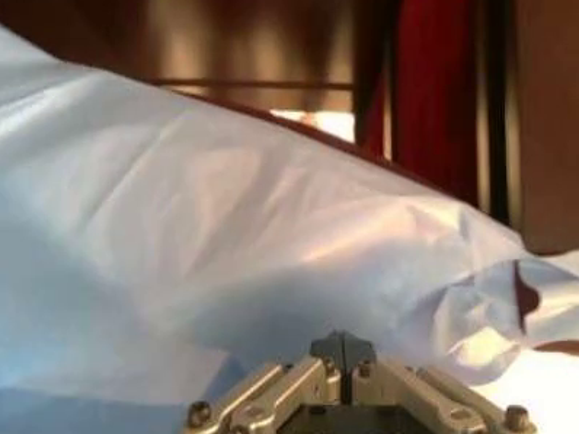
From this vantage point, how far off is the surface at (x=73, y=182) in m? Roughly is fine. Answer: I'd estimate 0.24 m.
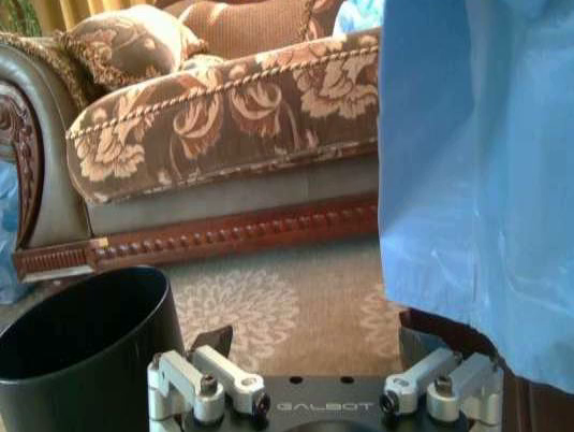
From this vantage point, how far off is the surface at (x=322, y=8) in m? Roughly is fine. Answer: I'd estimate 1.39 m.
